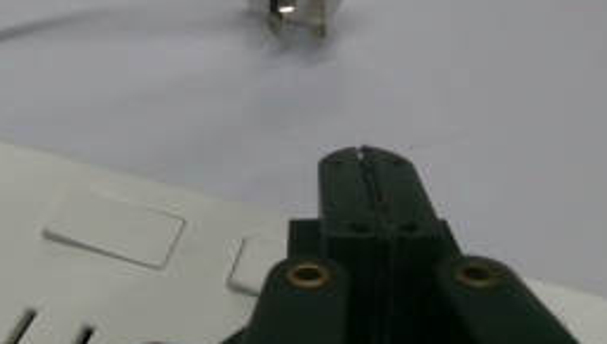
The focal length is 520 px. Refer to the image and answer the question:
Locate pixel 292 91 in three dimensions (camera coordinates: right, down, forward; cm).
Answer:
(-0.4, -3.0, 19.0)

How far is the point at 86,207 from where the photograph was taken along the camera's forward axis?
120 millimetres

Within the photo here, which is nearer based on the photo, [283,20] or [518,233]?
[518,233]

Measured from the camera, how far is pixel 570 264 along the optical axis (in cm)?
15.1

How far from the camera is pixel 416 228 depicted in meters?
0.081

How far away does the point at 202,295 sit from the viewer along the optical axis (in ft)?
0.361

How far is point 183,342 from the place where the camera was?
4.07 inches

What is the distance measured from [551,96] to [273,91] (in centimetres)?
10.8

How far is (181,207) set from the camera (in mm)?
124

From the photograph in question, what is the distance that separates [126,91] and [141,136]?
0.023 meters

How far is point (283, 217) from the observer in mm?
124

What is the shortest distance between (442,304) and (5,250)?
0.309 ft

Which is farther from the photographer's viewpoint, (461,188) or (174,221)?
(461,188)

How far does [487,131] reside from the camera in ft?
0.601

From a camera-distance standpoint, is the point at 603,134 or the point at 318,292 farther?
the point at 603,134

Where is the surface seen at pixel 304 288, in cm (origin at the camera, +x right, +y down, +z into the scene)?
(0.0, 1.6, 7.0)

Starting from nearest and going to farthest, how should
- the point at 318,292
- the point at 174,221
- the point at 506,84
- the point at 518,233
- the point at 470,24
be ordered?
the point at 318,292 < the point at 174,221 < the point at 518,233 < the point at 506,84 < the point at 470,24

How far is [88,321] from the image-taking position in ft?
0.343

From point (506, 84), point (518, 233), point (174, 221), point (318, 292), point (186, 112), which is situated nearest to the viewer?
point (318, 292)

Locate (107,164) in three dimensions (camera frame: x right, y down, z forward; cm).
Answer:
(-6.1, -0.2, 16.2)

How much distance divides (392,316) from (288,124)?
0.108 meters

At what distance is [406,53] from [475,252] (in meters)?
0.093

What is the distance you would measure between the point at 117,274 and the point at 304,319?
0.205 feet
